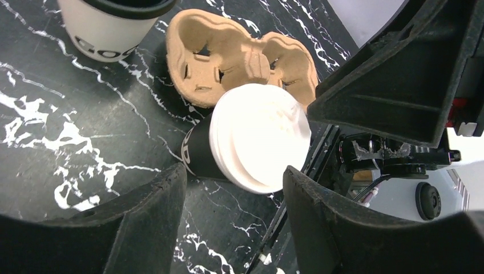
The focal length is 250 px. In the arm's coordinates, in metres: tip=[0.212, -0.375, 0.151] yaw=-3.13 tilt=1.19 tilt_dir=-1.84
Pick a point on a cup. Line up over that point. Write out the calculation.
Cup: pixel (108, 24)
Spot straight below the gripper: (163, 179)
Offset right in the picture ~ -0.074 m
Offset up in the picture ~ 0.101 m
Picture right, in the arm's axes = (cos(yaw), sin(yaw)) = (cos(-3.13), sin(-3.13)) = (-1.000, -0.012)
Picture up, in the arm's axes = (-sin(yaw), cos(yaw)) = (0.012, -1.000)
Move = offset right * picture right + offset up * picture up = -0.074 * (-1.000, -0.012) + 0.101 * (0.012, -1.000) = (0.075, -0.100) m
Target = tip + move = (0.212, -0.375) + (0.075, -0.100) = (0.287, -0.475) m
Distance to move = sqrt(0.075**2 + (-0.100)**2) = 0.125 m
Lined up before the move (within 0.02 m)? 0.125 >= 0.02, so no
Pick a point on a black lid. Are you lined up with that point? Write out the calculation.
Black lid: pixel (136, 13)
Spot straight below the gripper: (163, 179)
Offset right in the picture ~ -0.060 m
Offset up in the picture ~ 0.099 m
Picture right, in the arm's axes = (cos(yaw), sin(yaw)) = (cos(-3.13), sin(-3.13)) = (-1.000, -0.012)
Picture up, in the arm's axes = (-sin(yaw), cos(yaw)) = (0.012, -1.000)
Move = offset right * picture right + offset up * picture up = -0.060 * (-1.000, -0.012) + 0.099 * (0.012, -1.000) = (0.061, -0.098) m
Target = tip + move = (0.212, -0.375) + (0.061, -0.098) = (0.273, -0.473) m
Distance to move = sqrt(0.061**2 + (-0.098)**2) = 0.115 m
Lined up (within 0.02 m)? 0.115 >= 0.02, so no
